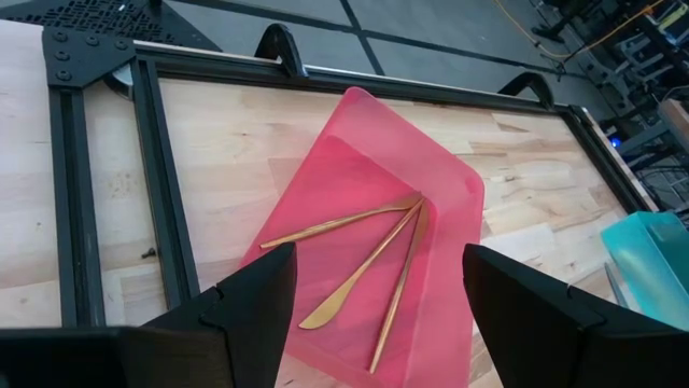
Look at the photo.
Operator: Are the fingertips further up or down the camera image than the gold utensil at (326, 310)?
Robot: up
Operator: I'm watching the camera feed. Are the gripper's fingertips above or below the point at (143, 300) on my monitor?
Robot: above
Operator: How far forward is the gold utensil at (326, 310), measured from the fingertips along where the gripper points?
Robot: about 144 mm
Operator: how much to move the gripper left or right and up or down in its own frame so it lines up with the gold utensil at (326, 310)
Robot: 28 mm left; 133 mm down
